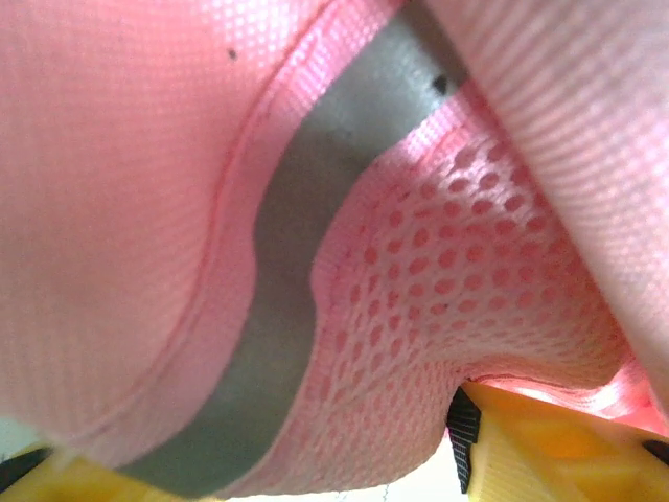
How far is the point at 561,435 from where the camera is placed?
67 mm

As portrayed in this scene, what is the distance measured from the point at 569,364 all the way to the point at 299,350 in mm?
52

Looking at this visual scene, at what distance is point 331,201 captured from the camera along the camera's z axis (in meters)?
0.064

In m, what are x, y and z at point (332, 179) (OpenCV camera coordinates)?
(-0.001, -0.011, 0.063)

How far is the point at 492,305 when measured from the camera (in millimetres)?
71

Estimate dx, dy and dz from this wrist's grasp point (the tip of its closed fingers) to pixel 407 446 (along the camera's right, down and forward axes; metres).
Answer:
(0.012, 0.005, -0.011)

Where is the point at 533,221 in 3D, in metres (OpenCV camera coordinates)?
(0.030, -0.005, 0.062)

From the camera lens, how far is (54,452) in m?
0.061

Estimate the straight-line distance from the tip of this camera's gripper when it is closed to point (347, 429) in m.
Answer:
0.022

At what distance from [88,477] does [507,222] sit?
0.072m

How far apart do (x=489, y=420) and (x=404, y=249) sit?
34mm

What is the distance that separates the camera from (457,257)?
67 mm

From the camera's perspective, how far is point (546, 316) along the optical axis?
0.070 meters

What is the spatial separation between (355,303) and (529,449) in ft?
0.113

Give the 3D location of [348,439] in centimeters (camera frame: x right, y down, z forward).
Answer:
(0.2, 3.4, 7.3)

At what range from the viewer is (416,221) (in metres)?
0.065

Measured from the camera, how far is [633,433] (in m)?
0.065

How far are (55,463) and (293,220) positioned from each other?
5.0 centimetres

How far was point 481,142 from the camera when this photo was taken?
0.190ft

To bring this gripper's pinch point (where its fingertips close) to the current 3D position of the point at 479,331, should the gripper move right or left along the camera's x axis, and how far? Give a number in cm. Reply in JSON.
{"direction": "right", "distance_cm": 2.4}

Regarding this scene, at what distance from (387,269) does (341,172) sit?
18 millimetres
